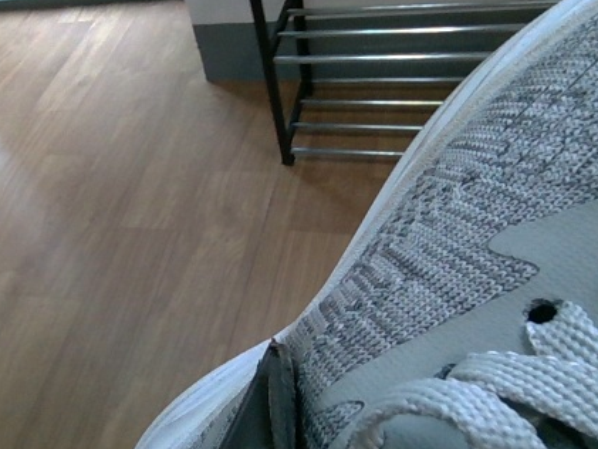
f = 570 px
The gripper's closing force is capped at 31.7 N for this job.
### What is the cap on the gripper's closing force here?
31.7 N

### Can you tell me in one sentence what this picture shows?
A grey knit sneaker with pale laces is seen very close up, with a wood-look floor and a dark-framed rack with metal bars behind it.

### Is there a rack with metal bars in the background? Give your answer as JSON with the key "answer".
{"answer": "yes"}

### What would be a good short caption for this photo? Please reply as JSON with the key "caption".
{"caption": "Close-up of a grey lace-up shoe above a wood-look floor"}

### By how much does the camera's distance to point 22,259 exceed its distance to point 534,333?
722 mm

